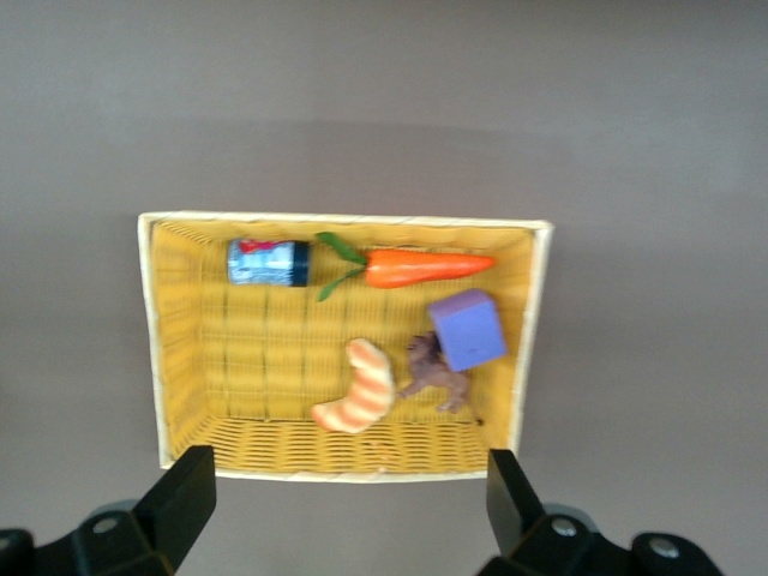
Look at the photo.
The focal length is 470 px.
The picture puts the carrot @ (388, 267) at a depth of 0.480 m.
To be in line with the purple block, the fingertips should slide 0.093 m to the right.
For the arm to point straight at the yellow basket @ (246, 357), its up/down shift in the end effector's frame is 0.060 m down.
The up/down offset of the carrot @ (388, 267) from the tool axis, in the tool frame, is 0.046 m up.
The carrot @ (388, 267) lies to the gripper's right.
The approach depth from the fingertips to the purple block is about 0.313 m.
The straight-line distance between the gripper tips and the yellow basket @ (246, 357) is 0.400 m.
